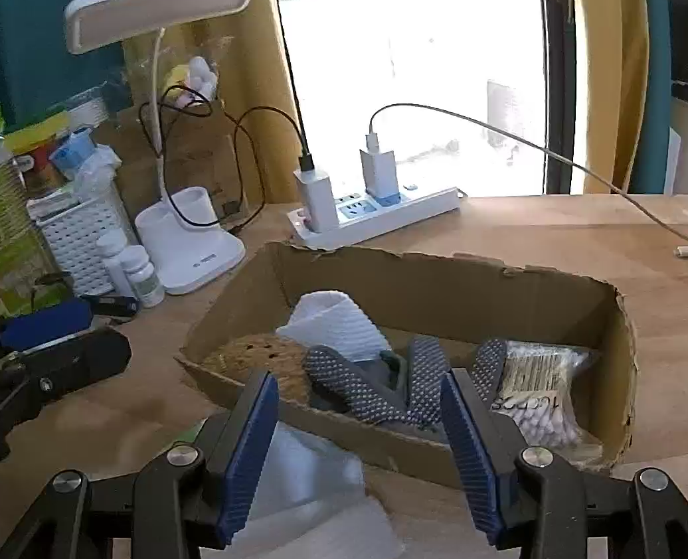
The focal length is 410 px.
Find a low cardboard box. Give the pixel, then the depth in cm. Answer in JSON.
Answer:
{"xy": [621, 361], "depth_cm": 18.4}

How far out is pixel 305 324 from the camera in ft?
0.898

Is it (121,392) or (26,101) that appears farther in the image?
(26,101)

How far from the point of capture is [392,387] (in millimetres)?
237

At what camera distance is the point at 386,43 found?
1561mm

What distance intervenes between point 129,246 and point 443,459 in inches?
15.67

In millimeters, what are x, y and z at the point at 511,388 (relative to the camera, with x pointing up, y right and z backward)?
(-62, 93, -211)

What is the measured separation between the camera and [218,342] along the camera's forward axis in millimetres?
282

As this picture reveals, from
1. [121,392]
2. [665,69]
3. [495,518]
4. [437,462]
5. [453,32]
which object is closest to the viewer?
[495,518]

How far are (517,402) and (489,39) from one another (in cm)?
162.9

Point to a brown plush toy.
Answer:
[259,358]

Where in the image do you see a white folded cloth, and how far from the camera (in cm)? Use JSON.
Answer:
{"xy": [332, 328], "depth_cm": 26.3}

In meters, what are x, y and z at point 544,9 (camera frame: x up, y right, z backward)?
(0.769, 0.566, -0.878)

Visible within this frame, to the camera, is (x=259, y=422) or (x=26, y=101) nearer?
(x=259, y=422)

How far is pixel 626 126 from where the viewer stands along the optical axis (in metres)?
0.779

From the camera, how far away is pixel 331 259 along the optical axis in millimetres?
307

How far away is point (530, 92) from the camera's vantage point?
142.0cm

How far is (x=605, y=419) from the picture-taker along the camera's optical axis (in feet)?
0.587

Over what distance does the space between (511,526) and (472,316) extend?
0.731ft

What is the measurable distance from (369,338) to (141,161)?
36.9 centimetres
